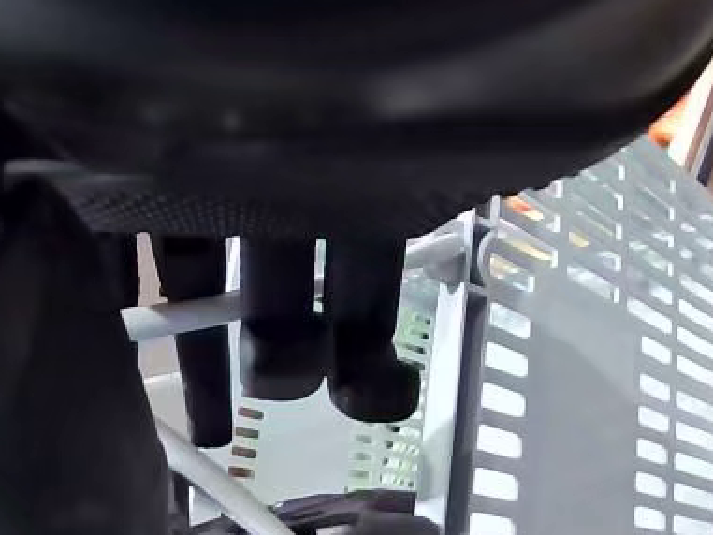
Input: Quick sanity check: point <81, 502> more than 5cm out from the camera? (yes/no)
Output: Yes
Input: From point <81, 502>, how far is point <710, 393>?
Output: 30.3cm
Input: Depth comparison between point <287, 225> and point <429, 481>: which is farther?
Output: Point <429, 481>
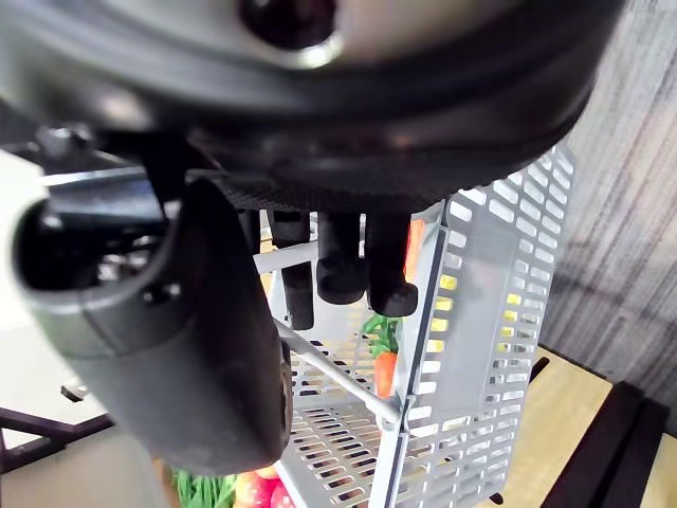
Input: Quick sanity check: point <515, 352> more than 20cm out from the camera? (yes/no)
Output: Yes
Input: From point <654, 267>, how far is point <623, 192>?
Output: 15.1cm
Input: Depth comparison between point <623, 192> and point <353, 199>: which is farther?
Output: Point <623, 192>
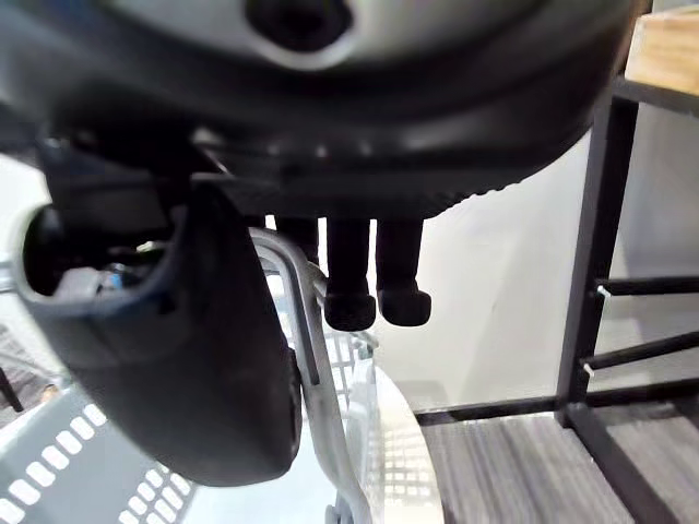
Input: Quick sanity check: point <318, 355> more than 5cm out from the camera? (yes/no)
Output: Yes
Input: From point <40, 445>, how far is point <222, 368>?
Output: 26.8cm
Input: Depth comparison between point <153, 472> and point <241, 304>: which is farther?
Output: Point <153, 472>
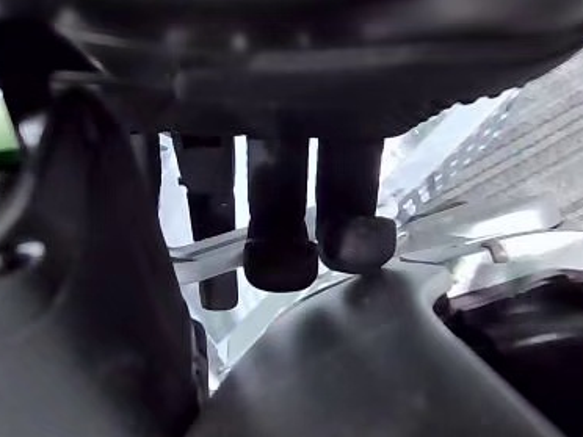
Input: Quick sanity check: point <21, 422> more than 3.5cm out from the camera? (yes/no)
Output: Yes
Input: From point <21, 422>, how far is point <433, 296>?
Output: 8.0cm
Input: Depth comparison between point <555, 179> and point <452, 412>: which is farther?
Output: Point <555, 179>
